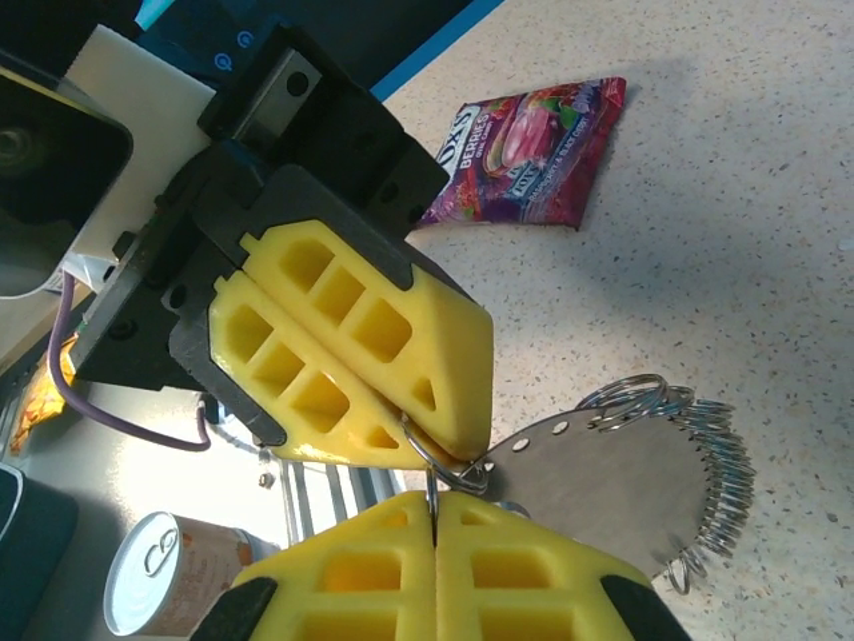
If a sheet slid horizontally across the camera's lens and covered the purple snack packet at <529, 132> before the can at <159, 588>, which side did it come in from, right or left? right
Scanning the image like a line of Arabic text, which would you come to first, the can at <159, 588> or the purple snack packet at <529, 132>? the purple snack packet
With y measured downward from the top of the image, whose center has the higher y number, the purple snack packet at <529, 132> or the can at <159, 588>? the can
